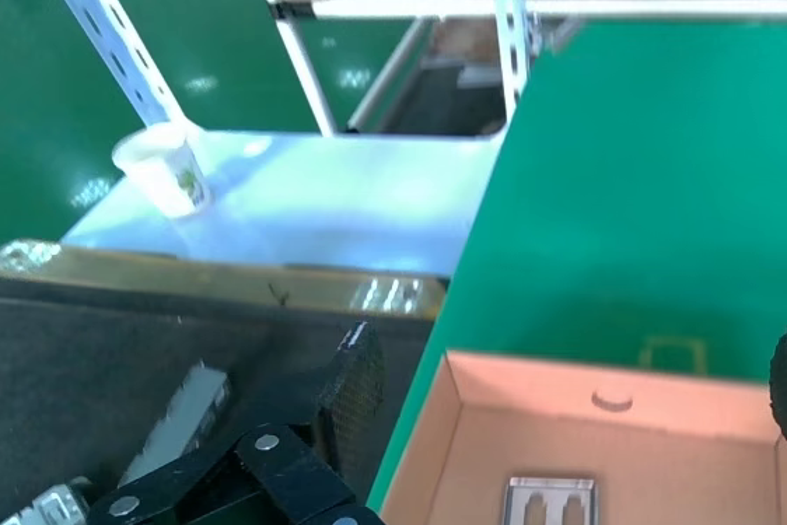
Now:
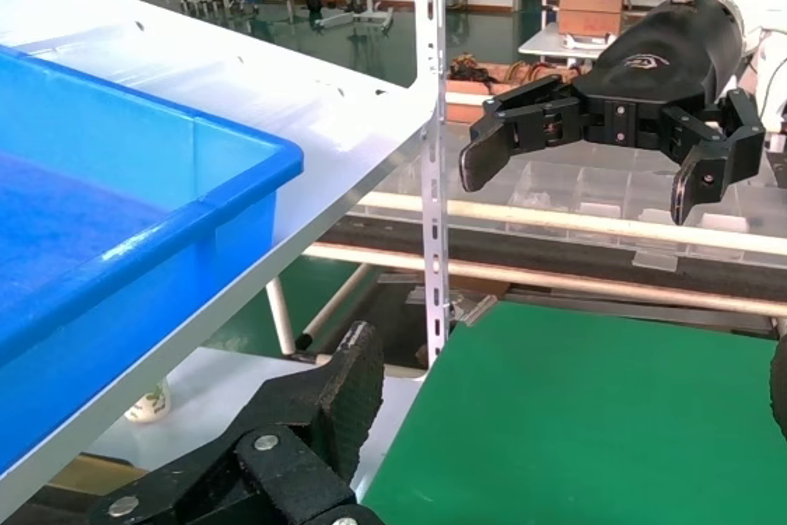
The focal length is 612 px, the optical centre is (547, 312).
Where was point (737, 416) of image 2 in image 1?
out of view
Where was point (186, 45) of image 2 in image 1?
out of view
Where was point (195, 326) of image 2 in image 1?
out of view
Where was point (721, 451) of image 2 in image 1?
out of view
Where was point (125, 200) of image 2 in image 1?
out of view
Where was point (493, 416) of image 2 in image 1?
[610, 148]
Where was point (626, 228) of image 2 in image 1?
out of view
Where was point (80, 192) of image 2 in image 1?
out of view
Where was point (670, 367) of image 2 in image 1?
out of view
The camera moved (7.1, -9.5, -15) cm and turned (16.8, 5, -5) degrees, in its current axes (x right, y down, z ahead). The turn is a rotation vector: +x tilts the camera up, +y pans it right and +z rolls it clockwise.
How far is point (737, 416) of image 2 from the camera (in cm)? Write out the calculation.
In image 1: out of view, so can't triangulate
Estimated depth ~ 69.6 cm
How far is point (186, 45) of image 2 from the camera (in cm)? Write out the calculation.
In image 1: out of view, so can't triangulate
Estimated depth ~ 64.1 cm
